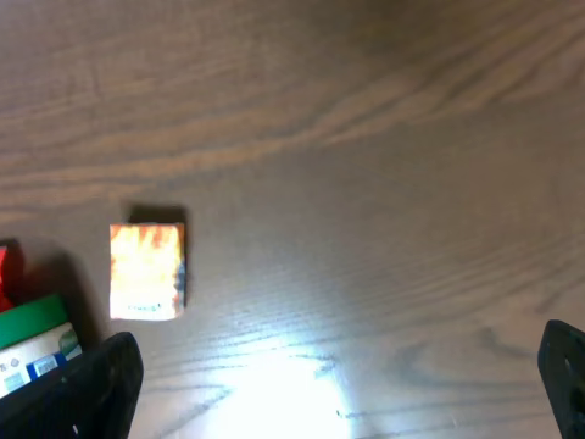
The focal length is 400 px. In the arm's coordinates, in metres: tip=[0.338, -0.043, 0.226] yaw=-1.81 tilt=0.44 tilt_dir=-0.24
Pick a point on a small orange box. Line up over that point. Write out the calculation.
Small orange box: pixel (145, 271)
Where the gripper would land: (333, 263)
Gap right in the image ≈ -0.143 m
Gap up in the image ≈ -0.004 m
Image right, in the arm's axes = (cos(yaw), sin(yaw)) = (cos(-1.81), sin(-1.81)) = (-0.237, -0.972)
Image up, in the arm's axes = (-sin(yaw), cos(yaw)) = (0.972, -0.237)
Move = gap right × image right + gap up × image up = -0.143 × (-0.237, -0.972) + (-0.004) × (0.972, -0.237) = (0.030, 0.140) m
Target = tip + move = (0.338, -0.043) + (0.030, 0.140) = (0.368, 0.097) m
Distance to move = √(0.030² + 0.140²) = 0.143 m
Lined up to begin with (within 0.02 m)? 0.143 ≥ 0.02, so no
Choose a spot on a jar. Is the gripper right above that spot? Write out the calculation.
Jar: pixel (18, 348)
Where the gripper would land: (333, 263)
Gap right in the image ≈ -0.219 m
Gap up in the image ≈ -0.055 m
Image right, in the arm's axes = (cos(yaw), sin(yaw)) = (cos(-1.81), sin(-1.81)) = (-0.237, -0.972)
Image up, in the arm's axes = (-sin(yaw), cos(yaw)) = (0.972, -0.237)
Move = gap right × image right + gap up × image up = -0.219 × (-0.237, -0.972) + (-0.055) × (0.972, -0.237) = (-0.002, 0.226) m
Target = tip + move = (0.338, -0.043) + (-0.002, 0.226) = (0.336, 0.183) m
Distance to move = √((-0.002)² + 0.226²) = 0.226 m
Lined up (within 0.02 m)? 0.226 ≥ 0.02, so no
